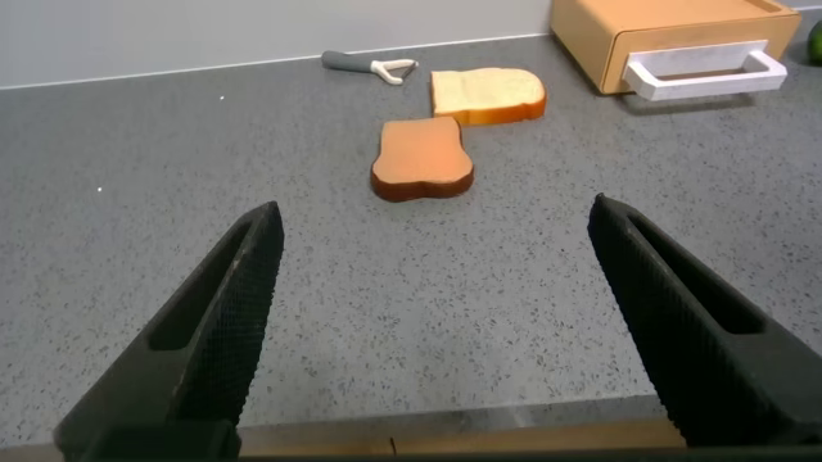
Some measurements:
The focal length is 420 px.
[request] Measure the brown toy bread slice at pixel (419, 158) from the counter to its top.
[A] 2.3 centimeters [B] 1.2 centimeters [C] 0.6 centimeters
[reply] A
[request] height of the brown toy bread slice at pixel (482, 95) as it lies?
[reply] 2.0 centimeters
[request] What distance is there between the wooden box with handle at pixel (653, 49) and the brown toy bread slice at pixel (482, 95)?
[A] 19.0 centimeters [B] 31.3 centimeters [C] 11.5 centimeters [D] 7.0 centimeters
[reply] A
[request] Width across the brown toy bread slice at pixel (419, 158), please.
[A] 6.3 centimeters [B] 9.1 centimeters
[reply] B
